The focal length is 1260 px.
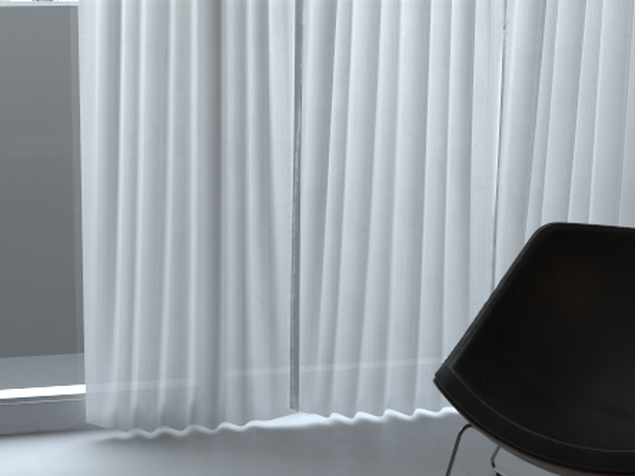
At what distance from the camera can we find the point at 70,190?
11.7ft

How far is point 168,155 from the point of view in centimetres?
349

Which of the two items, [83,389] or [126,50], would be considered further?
[83,389]

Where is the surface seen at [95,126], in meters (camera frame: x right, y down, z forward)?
(-0.61, -0.31, 3.44)

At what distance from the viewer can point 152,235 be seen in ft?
11.5

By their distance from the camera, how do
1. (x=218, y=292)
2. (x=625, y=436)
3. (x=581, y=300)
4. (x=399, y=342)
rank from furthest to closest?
1. (x=399, y=342)
2. (x=218, y=292)
3. (x=581, y=300)
4. (x=625, y=436)

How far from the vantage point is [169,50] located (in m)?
3.42

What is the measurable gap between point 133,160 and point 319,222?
0.56m

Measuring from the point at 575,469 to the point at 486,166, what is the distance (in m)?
1.27

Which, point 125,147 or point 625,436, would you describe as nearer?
point 625,436

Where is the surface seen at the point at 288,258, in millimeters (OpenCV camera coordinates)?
(-86, 57, 3651)

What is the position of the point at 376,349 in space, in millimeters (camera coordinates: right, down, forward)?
(172, 328, 3783)

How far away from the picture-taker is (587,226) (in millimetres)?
3319

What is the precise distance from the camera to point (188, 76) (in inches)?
135

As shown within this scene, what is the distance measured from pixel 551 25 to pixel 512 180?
1.53 feet

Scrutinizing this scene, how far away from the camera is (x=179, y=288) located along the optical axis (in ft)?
11.7

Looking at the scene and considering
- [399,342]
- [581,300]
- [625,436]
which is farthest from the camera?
[399,342]

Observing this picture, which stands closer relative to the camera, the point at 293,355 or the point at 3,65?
the point at 3,65

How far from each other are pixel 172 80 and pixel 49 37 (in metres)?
0.36

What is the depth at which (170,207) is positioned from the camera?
3.54 metres

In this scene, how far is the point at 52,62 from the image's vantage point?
3456 millimetres

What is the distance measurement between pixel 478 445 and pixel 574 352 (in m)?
0.55

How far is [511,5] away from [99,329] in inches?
58.8
